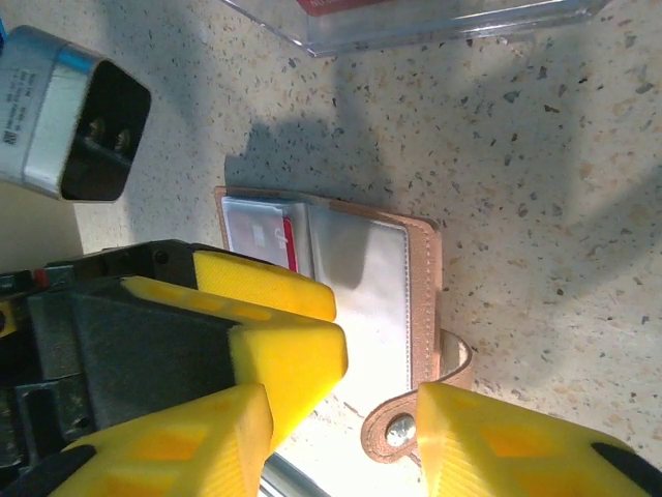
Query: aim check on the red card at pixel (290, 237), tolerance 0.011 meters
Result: no
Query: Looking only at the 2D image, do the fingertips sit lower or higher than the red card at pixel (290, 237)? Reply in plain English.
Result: The fingertips are lower in the 2D image.
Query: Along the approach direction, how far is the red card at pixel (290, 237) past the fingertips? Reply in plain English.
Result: The forward offset of the red card at pixel (290, 237) from the gripper's fingertips along the gripper's pointing direction is 10.4 centimeters.
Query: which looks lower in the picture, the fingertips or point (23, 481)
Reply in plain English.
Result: In the picture, point (23, 481) appears lower than the fingertips.
